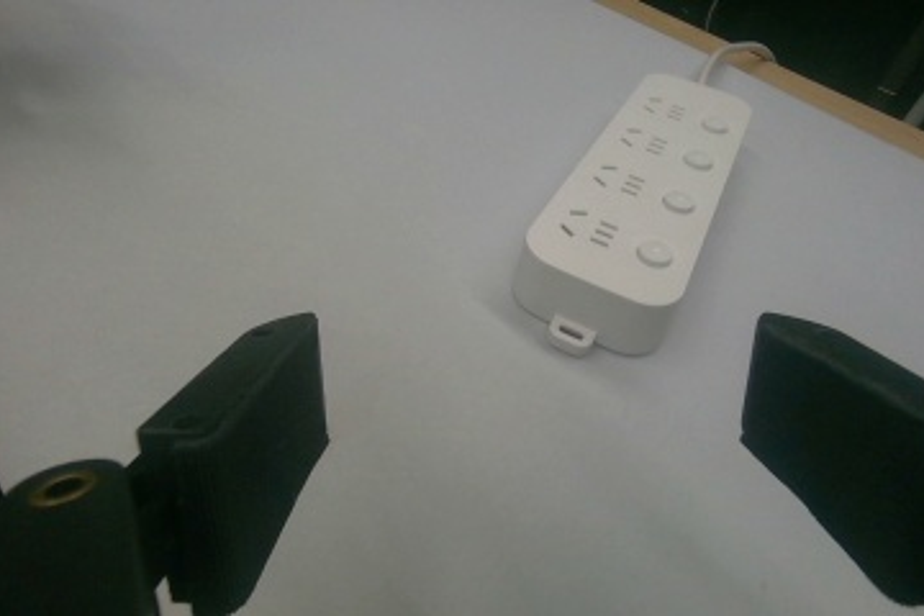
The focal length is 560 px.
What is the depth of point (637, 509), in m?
0.188
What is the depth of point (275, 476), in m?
0.076
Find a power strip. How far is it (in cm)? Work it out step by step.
Position in the image: (627, 214)
Edges: (577, 165), (711, 217)
Apparent size = sqrt((711 - 577)^2 + (217 - 165)^2) = 144 px
Physical size ≈ 6.5 cm
Distance = focal length * physical size / apparent size = 560 * 6.5 / 144 = 25.3 cm
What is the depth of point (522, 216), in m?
0.285
